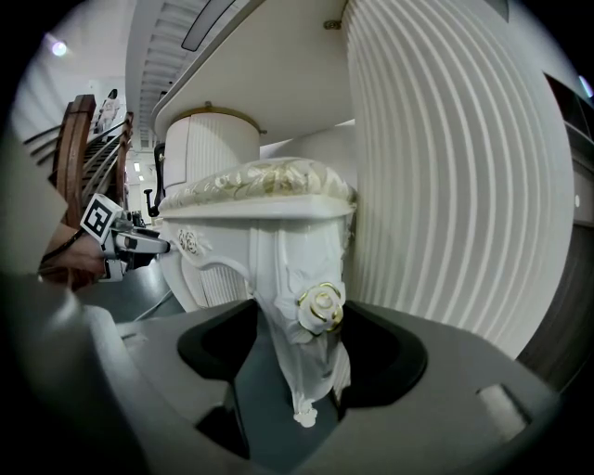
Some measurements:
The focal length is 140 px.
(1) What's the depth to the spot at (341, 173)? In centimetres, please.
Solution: 52.9 centimetres
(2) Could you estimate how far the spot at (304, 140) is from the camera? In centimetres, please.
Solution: 58.0 centimetres
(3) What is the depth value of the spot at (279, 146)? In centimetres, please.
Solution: 65.0 centimetres
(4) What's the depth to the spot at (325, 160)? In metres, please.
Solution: 0.552 metres
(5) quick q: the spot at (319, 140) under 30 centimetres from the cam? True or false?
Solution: false
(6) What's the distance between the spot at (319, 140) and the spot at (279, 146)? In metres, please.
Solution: 0.221 metres
